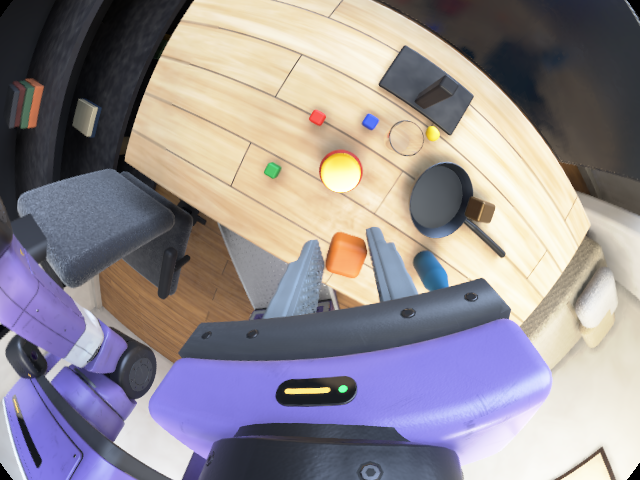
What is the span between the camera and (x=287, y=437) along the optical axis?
31mm

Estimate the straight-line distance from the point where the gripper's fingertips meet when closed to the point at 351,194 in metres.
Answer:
0.359

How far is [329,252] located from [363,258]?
26mm

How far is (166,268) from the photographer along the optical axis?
31.08 inches

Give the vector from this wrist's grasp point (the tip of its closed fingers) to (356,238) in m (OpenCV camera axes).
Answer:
(0.009, -0.007, -0.001)

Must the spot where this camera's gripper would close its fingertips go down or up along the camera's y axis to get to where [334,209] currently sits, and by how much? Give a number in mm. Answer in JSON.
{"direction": "up", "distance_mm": 77}

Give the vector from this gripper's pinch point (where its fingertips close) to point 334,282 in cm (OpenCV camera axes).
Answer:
(1.9, 10.6, 42.6)

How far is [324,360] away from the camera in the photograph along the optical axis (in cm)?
5.5

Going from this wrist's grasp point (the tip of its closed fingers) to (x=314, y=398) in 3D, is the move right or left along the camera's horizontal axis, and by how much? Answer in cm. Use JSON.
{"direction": "left", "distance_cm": 2.1}

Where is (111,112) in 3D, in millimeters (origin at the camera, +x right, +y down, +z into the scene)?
(-1035, -633, 712)

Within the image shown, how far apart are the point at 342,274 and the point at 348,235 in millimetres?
31

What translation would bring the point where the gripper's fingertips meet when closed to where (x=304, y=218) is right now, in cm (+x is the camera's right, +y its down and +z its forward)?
(-5.6, -5.7, 37.0)

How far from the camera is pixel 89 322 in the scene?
0.206 meters

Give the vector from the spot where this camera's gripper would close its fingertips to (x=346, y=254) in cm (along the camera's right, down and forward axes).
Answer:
(0.0, 0.4, -1.6)

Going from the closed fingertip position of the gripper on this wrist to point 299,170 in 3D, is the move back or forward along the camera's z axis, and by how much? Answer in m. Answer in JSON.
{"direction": "forward", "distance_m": 0.329}

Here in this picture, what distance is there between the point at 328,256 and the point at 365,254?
0.028 metres

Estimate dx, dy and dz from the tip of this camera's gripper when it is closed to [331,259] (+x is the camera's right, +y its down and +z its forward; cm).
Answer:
(-1.1, 0.8, -1.2)

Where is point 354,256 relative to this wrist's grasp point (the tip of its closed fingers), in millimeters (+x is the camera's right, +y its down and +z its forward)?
(6, 6, -16)

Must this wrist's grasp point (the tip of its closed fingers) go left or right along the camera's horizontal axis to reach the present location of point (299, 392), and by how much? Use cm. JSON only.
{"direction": "left", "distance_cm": 2.4}

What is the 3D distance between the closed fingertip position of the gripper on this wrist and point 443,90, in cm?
31.8
